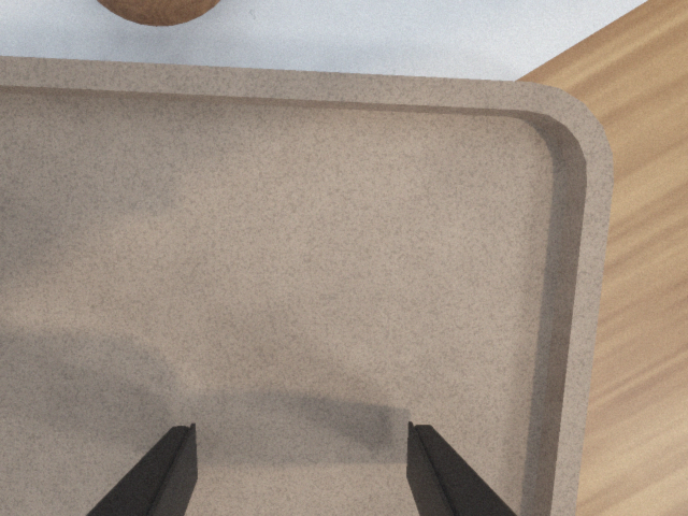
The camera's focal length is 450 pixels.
What's the planar correction from the current tool axis to the tray near <216, 283> (inches)? Format: JSON Positive means left and down.
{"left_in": 1.0, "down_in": -1.9}
Distance from the jaw tips to the tray near <216, 283> along the approach axis (inches)? Format: JSON
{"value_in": 0.3}
Is the surface at <602, 433> less than 9 inches from where the fingers end? Format: JSON
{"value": true}
Operator check: the surface at <593, 426> left or right of TCP? Format: JSON
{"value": "right"}
Determine the axial distance between the fingertips and the surface at <593, 426>. In inches, please. Format: JSON
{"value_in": 0.4}
